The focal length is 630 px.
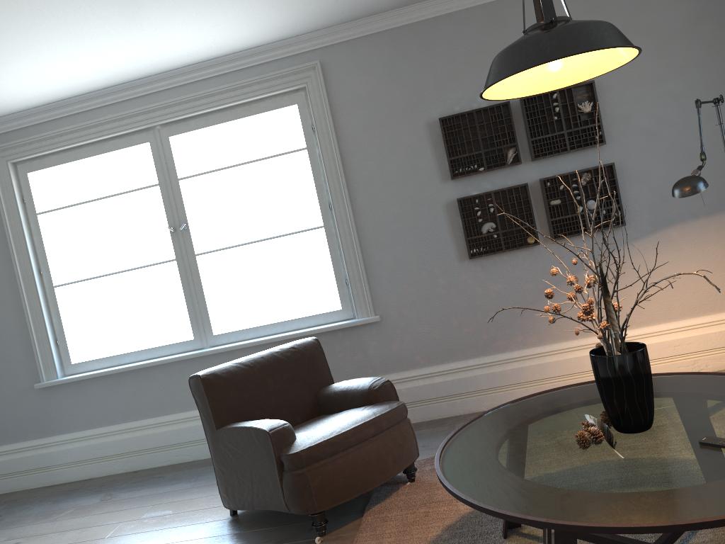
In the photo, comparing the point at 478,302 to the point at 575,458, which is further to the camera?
the point at 478,302

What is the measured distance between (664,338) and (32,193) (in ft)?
15.1

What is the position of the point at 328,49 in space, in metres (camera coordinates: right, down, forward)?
(-0.23, -1.49, 4.28)

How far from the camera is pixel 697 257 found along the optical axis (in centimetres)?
404

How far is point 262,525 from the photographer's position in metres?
3.15

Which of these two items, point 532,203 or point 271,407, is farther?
point 532,203

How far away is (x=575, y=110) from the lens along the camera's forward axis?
13.2ft

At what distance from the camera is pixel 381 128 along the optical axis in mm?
4265

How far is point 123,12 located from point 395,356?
8.78 feet

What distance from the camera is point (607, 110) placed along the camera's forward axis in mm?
4058

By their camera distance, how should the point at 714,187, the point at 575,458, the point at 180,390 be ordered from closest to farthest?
the point at 575,458, the point at 714,187, the point at 180,390

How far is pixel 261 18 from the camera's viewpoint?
380 cm

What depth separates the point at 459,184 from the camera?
13.8 ft

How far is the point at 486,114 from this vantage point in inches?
163

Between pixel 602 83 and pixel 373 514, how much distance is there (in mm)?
2990

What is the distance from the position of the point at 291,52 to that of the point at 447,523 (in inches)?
124

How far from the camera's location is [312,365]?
3655 millimetres

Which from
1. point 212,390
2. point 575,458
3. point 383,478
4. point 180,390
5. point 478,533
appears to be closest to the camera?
point 575,458

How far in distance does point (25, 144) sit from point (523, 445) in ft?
13.8

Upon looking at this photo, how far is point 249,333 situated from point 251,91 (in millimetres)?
1704

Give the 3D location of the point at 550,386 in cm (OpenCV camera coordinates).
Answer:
(125, 79, 418)

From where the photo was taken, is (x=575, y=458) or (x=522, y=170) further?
(x=522, y=170)

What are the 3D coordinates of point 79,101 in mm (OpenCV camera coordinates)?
(-2032, -1194, 4511)
